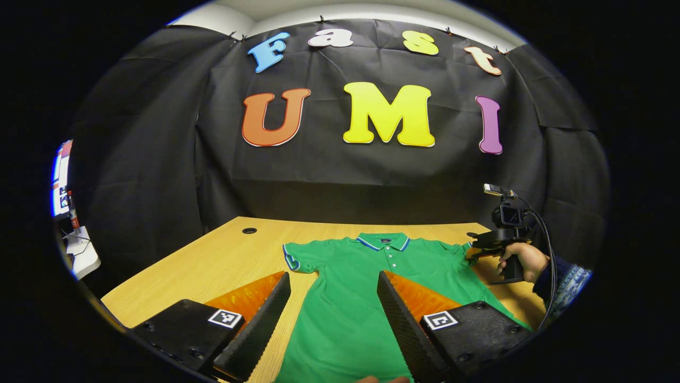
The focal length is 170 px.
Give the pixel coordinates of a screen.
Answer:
[64,186]

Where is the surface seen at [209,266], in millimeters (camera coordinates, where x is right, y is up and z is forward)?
(-298, -189, 275)

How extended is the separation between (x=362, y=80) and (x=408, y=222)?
2.282ft

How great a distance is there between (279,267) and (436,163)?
26.46 inches

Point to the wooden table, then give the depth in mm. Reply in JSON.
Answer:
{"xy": [212, 266], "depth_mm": 279}

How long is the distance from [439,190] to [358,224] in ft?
1.21

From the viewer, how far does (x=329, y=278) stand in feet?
0.99

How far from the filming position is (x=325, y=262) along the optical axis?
1.198ft

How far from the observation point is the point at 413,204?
631 millimetres

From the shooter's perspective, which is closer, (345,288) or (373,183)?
(345,288)

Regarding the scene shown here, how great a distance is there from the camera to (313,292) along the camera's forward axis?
25.5cm

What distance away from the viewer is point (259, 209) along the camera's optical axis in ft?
2.22

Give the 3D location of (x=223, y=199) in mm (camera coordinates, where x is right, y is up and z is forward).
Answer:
(-538, -29, 669)

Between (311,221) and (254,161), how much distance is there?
36.6 cm

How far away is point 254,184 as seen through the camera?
2.139ft

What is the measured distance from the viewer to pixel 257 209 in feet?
2.22

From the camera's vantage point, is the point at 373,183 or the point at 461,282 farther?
the point at 373,183

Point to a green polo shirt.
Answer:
[366,287]

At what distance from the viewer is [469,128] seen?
0.55 metres
